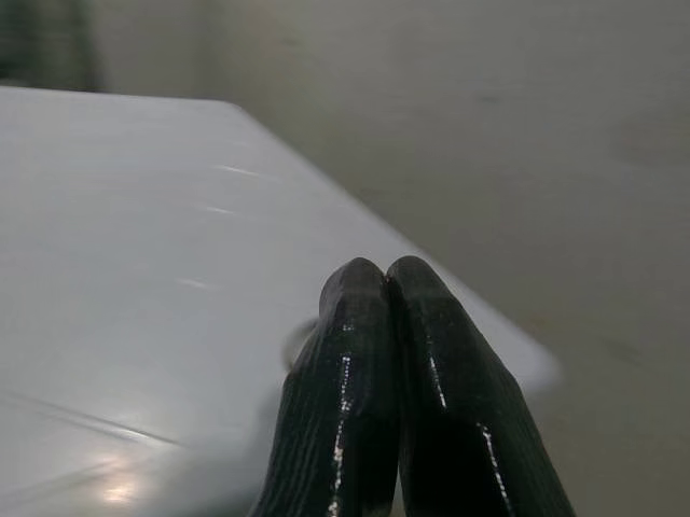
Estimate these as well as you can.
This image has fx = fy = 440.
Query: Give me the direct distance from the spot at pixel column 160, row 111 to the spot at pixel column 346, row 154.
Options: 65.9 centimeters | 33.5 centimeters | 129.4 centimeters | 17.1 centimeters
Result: 33.5 centimeters
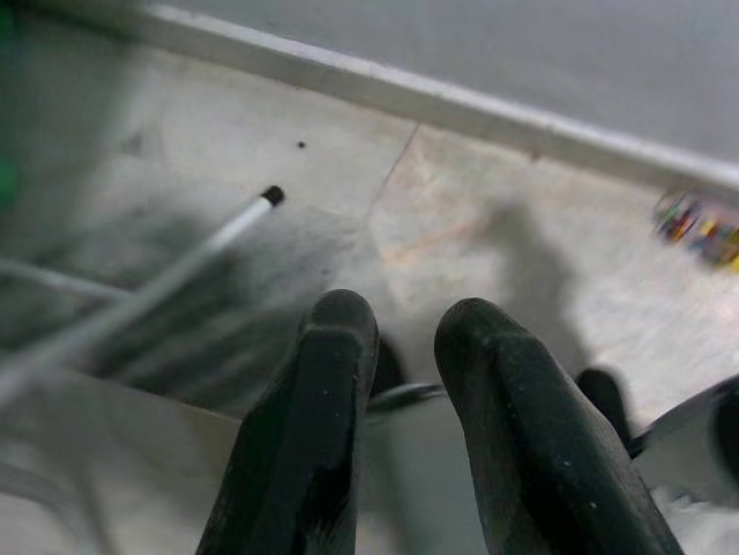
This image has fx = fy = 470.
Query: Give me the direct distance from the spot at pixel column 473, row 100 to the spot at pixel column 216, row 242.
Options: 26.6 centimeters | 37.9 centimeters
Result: 37.9 centimeters
